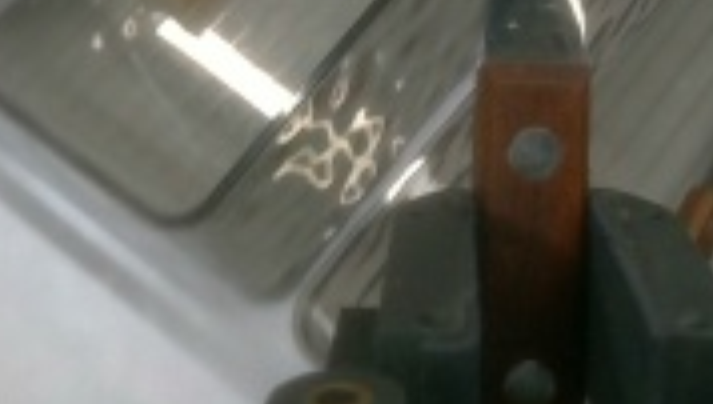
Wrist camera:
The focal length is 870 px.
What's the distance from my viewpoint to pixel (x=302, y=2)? 0.297 m
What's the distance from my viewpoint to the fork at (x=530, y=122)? 0.084 m
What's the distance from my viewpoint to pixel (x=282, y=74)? 0.289 m
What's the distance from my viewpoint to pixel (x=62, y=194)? 0.288 m
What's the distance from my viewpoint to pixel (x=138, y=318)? 0.269 m
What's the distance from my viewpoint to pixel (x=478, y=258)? 0.087 m
